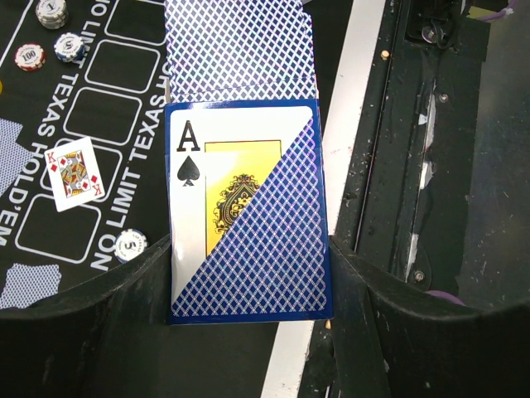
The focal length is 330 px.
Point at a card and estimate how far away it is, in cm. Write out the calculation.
Location: (72, 167)
Edges: (50, 181), (97, 167)
Size in the image = sqrt((97 - 50)^2 + (181 - 167)^2) = 49 px
Actual size ≈ 6.3 cm
Depth = focal length * actual size / size in the image = 330 * 6.3 / 49 = 42.4 cm
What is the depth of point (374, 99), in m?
0.441
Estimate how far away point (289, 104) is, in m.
0.137
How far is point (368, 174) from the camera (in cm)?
41.9
